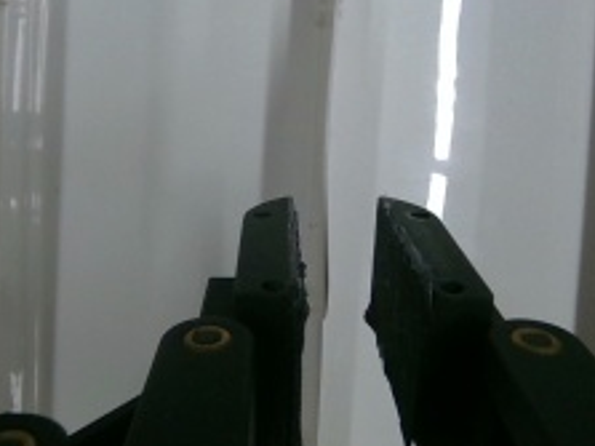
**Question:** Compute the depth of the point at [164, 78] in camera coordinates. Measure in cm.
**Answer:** 20.9cm

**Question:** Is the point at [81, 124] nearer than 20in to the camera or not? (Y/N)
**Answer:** Y

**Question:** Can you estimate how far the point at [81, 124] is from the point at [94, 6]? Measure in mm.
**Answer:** 42mm

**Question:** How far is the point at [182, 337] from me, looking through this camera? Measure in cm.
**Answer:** 7.4cm

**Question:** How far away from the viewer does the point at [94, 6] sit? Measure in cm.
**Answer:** 20.2cm

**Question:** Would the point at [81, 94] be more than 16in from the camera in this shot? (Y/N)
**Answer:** N

